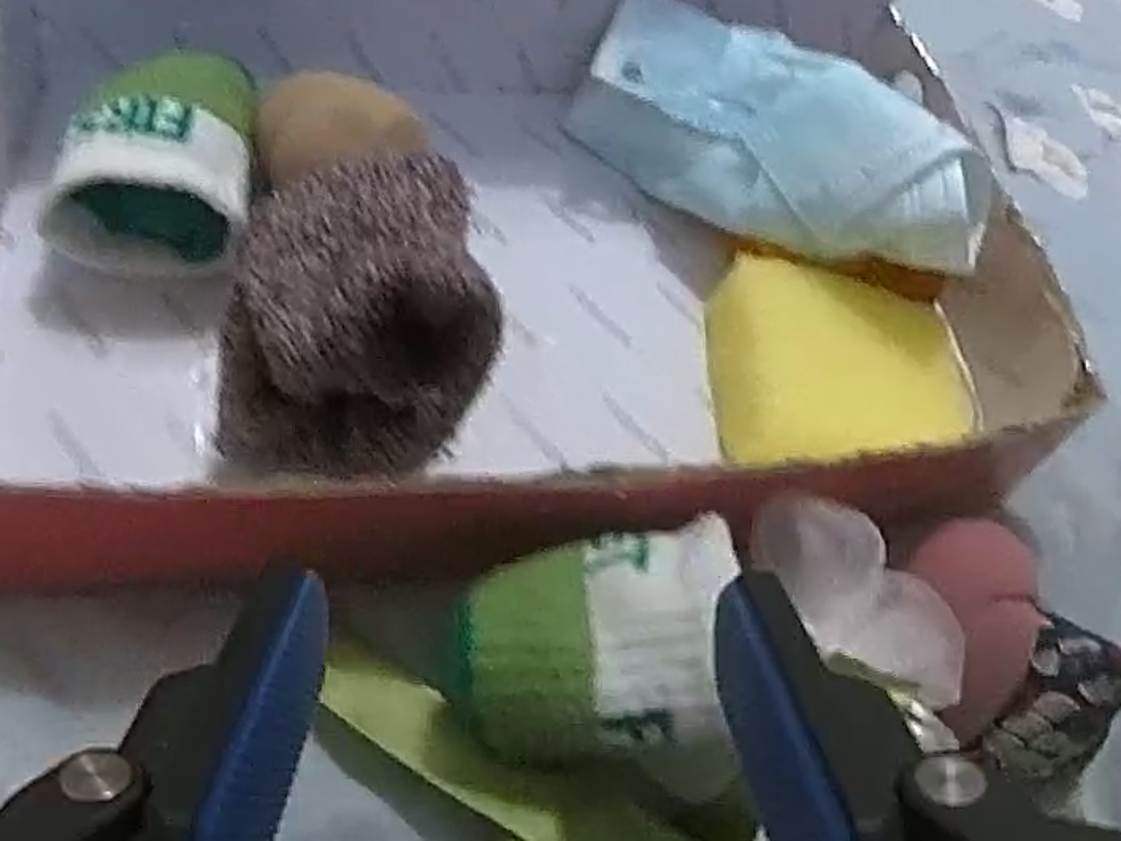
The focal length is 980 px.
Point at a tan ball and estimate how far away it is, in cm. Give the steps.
Position in the image: (338, 121)
Endpoints: (256, 139), (405, 101)
Span in the image = sqrt((405 - 256)^2 + (139 - 101)^2) = 154 px
Physical span ≈ 3.8 cm
Depth = focal length * physical span / span in the image = 980 * 3.8 / 154 = 24.2 cm
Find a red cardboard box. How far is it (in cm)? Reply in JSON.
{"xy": [394, 526], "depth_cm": 17.3}
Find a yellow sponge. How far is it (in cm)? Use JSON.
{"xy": [831, 357], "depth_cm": 23.9}
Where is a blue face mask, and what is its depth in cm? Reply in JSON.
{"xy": [776, 151], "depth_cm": 25.7}
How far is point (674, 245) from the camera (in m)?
0.285
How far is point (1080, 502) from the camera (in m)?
0.254
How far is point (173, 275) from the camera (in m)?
0.234
